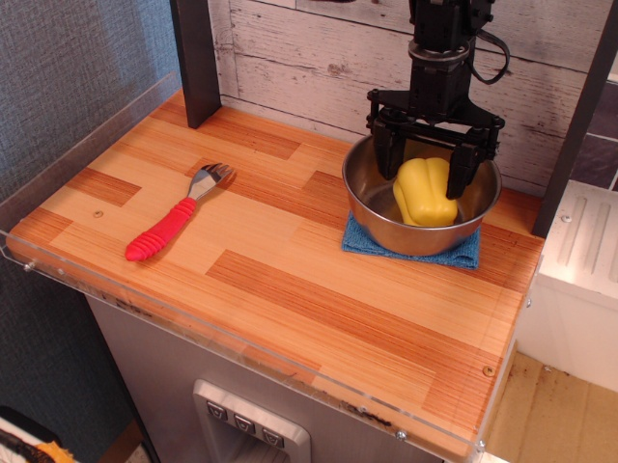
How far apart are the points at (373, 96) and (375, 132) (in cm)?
2.6
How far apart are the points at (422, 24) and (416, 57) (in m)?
0.020
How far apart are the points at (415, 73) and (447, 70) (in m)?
0.023
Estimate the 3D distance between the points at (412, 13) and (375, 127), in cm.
8.8
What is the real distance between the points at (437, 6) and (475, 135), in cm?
9.3
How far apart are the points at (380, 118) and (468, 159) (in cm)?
7.3
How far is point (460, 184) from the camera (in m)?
0.429
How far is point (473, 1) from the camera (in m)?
0.353
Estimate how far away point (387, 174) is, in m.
0.462
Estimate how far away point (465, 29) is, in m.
0.374
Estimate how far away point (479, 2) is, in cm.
36.2
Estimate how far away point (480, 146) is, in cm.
41.1
